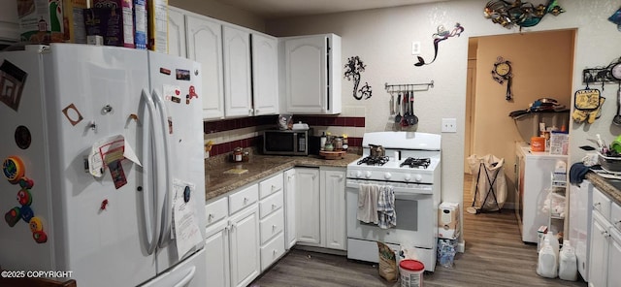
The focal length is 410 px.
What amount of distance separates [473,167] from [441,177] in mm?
1556

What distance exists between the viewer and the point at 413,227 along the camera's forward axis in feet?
10.5

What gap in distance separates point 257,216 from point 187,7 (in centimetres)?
167

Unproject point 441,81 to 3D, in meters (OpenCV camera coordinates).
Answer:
(1.17, -0.55, 3.61)

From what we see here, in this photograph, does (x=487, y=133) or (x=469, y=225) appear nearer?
(x=469, y=225)

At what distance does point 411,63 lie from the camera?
370 cm

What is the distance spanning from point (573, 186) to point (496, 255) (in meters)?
0.88

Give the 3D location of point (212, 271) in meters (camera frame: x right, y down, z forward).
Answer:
(-0.59, 0.78, 2.47)

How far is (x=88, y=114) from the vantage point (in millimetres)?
1466

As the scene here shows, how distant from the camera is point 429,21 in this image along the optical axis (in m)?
3.59

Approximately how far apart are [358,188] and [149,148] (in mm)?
1968

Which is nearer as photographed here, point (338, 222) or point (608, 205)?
point (608, 205)

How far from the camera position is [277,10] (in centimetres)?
385

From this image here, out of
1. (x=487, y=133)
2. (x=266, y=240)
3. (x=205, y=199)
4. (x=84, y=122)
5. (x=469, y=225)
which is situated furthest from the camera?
(x=487, y=133)

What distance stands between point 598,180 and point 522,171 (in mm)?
1744

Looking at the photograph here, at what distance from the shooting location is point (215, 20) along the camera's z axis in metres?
2.91

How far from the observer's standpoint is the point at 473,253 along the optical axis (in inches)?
144

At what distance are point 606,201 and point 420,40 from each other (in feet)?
6.33

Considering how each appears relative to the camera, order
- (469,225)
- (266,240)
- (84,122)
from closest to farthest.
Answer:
(84,122) < (266,240) < (469,225)

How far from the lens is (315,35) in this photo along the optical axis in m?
3.74

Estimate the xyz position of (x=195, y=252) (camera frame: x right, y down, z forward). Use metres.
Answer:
(-0.59, 0.56, 2.10)

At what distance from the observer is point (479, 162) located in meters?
4.98

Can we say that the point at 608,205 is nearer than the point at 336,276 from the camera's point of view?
Yes
